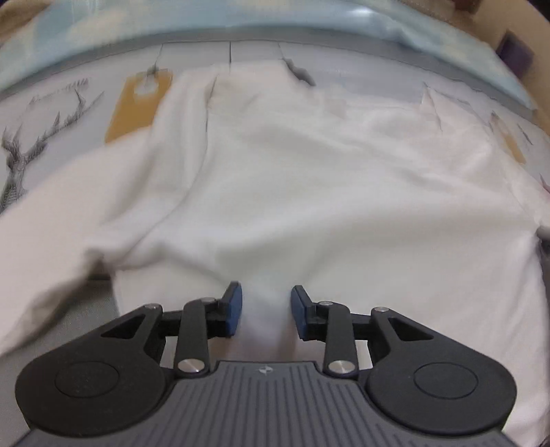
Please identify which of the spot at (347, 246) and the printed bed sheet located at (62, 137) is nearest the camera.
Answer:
That would be the spot at (347, 246).
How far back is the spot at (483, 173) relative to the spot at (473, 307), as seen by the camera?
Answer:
Looks like 3.1 in.
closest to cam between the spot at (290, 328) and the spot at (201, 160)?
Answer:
It's the spot at (290, 328).
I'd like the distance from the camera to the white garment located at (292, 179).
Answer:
7.7 in or so.
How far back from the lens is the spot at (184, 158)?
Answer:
About 7.5 in from the camera.
